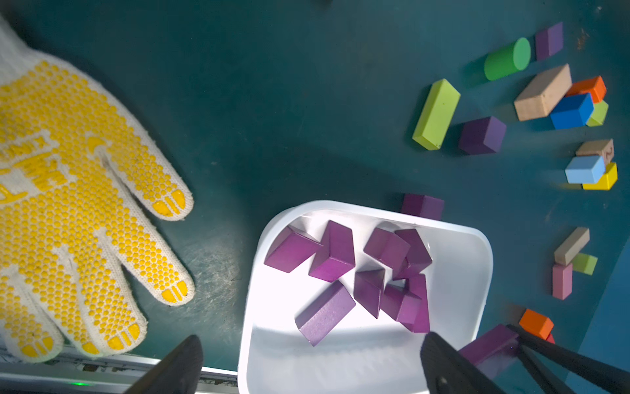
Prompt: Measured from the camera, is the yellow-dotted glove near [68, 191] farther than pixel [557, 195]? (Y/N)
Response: N.

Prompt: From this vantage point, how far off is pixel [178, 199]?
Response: Approx. 6.7 inches.

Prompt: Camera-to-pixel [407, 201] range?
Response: Approx. 9.7 inches.

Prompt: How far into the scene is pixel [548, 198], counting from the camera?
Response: Approx. 14.0 inches.

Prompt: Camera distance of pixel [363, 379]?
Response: Approx. 9.3 inches.

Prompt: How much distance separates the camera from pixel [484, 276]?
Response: Approx. 9.0 inches.

